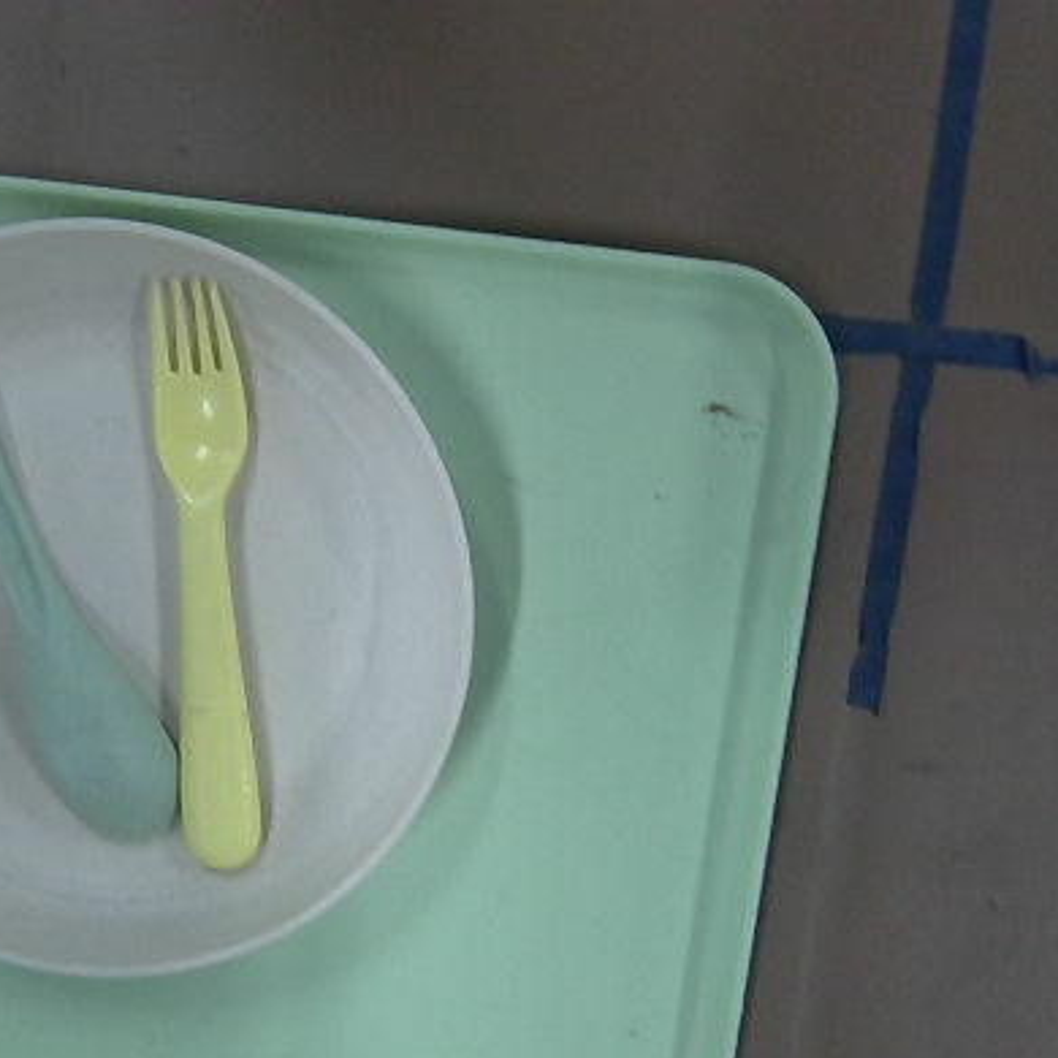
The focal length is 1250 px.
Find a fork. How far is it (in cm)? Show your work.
Location: (193, 359)
Opposite edges: (191, 278), (233, 865)
Size in pixels = √((233 - 191)² + (865 - 278)²) = 589 px
Physical size ≈ 16.3 cm
Depth = focal length × physical size / size in pixels = 1250 × 16.3 / 589 = 34.6 cm
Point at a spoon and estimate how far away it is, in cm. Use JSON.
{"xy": [99, 739], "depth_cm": 35.7}
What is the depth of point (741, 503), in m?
0.35
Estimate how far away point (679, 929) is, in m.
0.37
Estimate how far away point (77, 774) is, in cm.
36.1
